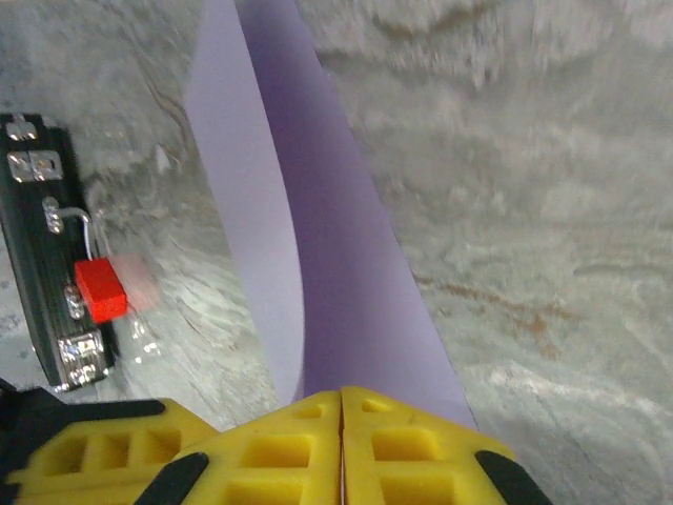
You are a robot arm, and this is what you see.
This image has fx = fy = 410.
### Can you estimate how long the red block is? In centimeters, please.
It's about 6.6 centimetres long.

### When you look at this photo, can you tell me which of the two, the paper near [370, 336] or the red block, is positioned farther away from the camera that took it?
It's the red block.

